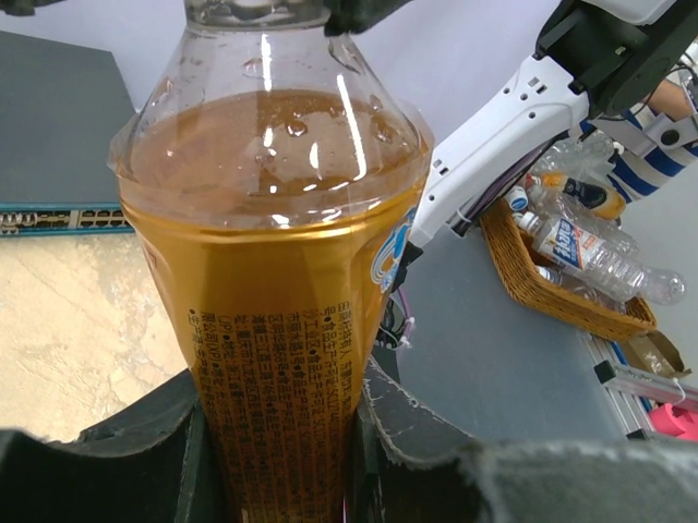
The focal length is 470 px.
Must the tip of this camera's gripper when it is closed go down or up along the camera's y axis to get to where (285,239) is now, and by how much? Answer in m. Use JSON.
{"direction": "up", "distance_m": 0.028}

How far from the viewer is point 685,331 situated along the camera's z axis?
7.247 ft

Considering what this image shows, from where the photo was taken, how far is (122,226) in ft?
1.555

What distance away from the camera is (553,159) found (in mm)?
963

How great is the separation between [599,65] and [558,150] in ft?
1.989

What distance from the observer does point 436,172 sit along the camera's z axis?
447 millimetres

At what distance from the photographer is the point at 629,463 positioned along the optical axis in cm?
3.4

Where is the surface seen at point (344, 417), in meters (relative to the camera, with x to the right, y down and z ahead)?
(-0.001, 0.030, 0.090)

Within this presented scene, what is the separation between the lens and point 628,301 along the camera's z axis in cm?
86.3

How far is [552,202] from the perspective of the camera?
2.774 ft

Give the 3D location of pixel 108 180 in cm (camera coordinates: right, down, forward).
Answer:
(-24.7, -8.3, 46.5)

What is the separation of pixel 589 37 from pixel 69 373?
50.6cm

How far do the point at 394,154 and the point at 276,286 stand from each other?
2.9 centimetres

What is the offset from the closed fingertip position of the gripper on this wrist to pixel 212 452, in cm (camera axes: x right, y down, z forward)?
(-0.9, 1.1, -6.0)

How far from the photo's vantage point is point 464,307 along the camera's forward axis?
0.699m

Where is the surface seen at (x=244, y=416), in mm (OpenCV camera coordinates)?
(-19, 28, 83)

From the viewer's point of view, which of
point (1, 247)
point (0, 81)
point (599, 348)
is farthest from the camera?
point (599, 348)

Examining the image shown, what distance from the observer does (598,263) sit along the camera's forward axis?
761 millimetres

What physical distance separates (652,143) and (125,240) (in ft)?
2.566

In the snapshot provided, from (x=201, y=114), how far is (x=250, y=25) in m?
0.016

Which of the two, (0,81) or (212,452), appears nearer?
(212,452)

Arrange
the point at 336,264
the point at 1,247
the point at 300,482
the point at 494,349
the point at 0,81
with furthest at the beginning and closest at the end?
the point at 494,349 > the point at 0,81 > the point at 1,247 > the point at 300,482 > the point at 336,264

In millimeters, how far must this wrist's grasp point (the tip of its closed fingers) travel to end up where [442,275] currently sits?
602

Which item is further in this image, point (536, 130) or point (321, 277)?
point (536, 130)

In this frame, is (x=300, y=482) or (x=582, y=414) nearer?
(x=300, y=482)

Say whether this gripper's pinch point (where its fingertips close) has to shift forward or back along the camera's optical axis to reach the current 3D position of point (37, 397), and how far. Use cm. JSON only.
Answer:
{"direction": "forward", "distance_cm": 19.5}

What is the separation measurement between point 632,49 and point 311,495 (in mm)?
426
